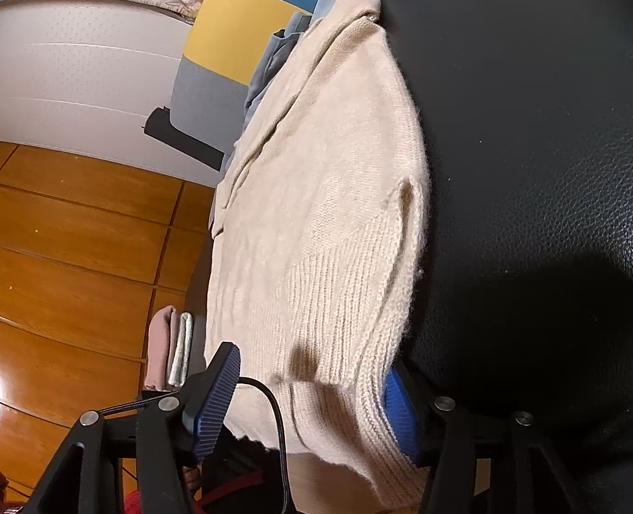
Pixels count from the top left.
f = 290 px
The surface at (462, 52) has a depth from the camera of 4.0 in.
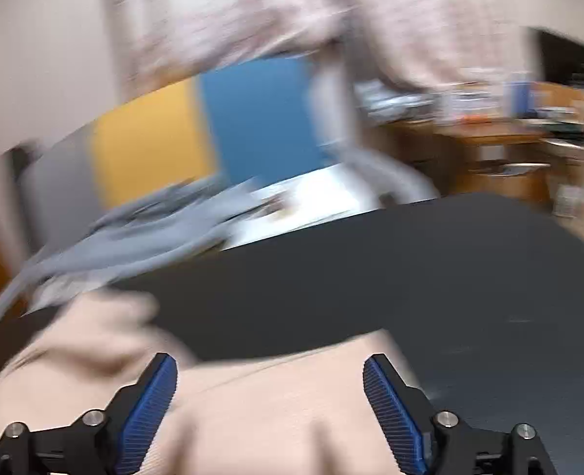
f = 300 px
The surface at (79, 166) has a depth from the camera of 33.2 in.
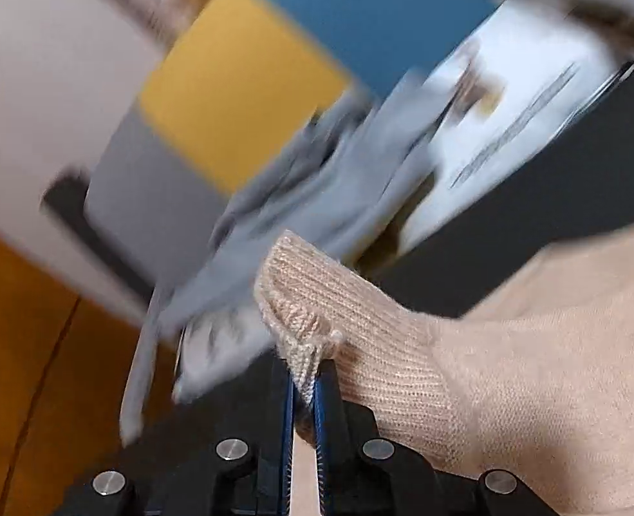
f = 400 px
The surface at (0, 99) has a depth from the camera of 36.1 in.
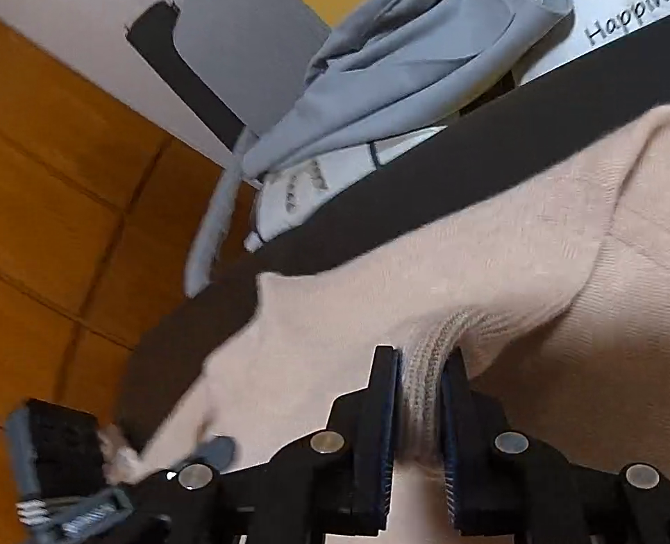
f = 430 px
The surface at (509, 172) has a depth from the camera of 9.2 in.
